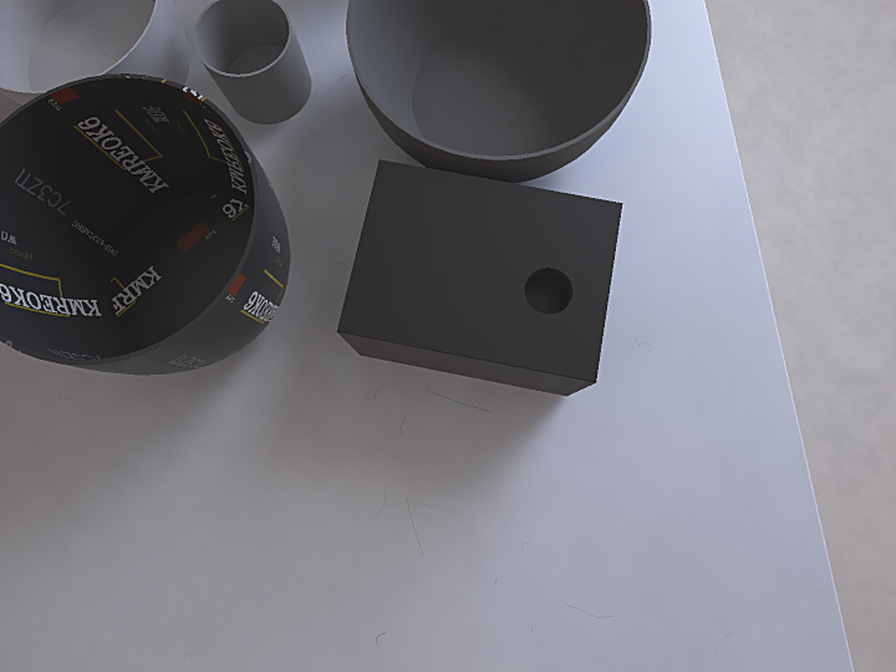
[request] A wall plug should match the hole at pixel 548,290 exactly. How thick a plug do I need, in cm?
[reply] about 2.2 cm
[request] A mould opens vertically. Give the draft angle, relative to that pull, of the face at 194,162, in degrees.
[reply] about 15°
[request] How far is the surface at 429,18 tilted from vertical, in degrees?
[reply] about 38°
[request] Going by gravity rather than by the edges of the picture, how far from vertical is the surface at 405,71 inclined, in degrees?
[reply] about 46°
